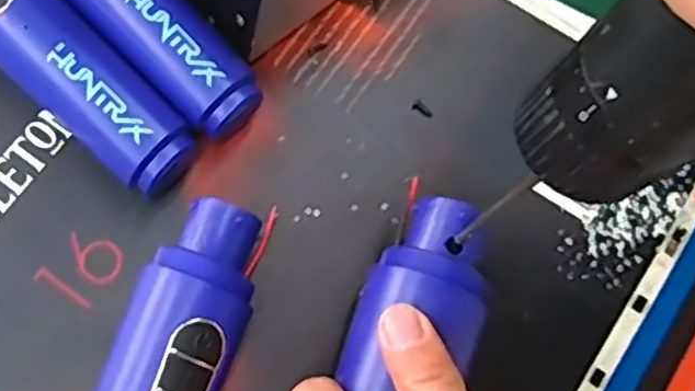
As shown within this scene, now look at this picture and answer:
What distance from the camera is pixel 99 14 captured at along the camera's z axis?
0.265 meters

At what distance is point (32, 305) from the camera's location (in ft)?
0.836

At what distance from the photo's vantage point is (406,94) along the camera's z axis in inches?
12.03

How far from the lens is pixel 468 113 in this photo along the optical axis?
308 mm

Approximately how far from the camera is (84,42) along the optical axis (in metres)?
0.260

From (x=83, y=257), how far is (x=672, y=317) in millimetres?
219

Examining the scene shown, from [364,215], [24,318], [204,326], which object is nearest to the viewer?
[204,326]

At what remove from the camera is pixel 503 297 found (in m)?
0.288

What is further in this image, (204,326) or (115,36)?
(115,36)

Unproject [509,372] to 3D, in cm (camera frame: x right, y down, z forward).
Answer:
(5.6, 6.4, 28.0)

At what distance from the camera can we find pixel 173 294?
0.231m

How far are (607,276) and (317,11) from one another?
0.153 metres

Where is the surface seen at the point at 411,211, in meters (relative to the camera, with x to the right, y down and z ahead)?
(0.021, 0.006, 0.264)

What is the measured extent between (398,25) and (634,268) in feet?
0.429

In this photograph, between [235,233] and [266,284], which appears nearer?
[235,233]

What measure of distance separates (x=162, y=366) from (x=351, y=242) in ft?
0.305

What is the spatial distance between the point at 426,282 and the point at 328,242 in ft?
0.172

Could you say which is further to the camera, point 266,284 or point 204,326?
point 266,284

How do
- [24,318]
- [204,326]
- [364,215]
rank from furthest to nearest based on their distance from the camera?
[364,215], [24,318], [204,326]

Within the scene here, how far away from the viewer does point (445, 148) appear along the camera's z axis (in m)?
0.301

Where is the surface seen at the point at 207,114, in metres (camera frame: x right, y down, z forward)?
(-0.052, -0.030, 0.266)

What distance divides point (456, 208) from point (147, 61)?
12.3 cm

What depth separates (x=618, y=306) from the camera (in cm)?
29.5
